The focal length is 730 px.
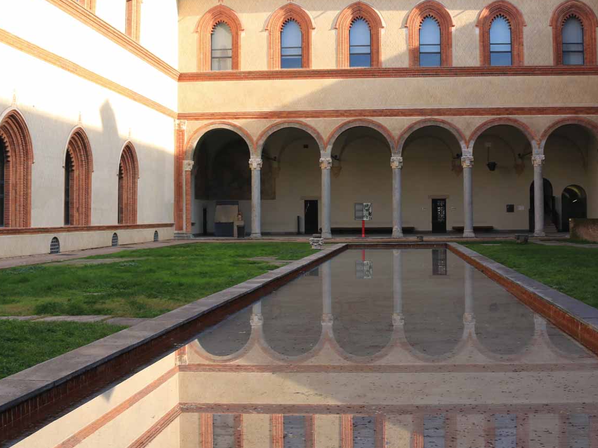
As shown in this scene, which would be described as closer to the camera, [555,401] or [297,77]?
[555,401]

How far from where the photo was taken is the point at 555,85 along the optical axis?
27265mm

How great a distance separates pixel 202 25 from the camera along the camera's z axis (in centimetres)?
2897

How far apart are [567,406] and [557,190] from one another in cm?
2976

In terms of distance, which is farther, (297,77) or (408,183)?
(408,183)

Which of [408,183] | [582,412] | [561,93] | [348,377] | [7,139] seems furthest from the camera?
[408,183]

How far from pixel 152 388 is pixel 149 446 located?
1.22 m

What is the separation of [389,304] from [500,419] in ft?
16.7

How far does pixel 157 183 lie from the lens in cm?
2710

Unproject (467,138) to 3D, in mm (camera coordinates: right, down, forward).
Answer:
(6576, -3332, 27758)

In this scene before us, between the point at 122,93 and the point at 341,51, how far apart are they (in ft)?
29.3

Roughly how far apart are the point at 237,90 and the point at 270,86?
1.36 m

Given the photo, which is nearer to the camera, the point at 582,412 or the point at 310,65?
the point at 582,412

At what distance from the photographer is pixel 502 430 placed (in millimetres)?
3850

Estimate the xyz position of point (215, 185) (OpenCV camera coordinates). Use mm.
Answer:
(-3839, -1817, 34192)

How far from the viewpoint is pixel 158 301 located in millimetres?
8646

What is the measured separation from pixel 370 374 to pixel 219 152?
29.5m

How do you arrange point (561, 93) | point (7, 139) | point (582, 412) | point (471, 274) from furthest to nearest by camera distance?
1. point (561, 93)
2. point (7, 139)
3. point (471, 274)
4. point (582, 412)

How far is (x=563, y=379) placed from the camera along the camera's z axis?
499 cm

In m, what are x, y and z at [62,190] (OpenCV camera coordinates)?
(-6.21, -0.92, 19.84)

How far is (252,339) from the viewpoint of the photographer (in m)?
6.85

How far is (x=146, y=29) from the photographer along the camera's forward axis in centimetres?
2565

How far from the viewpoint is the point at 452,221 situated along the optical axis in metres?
33.6
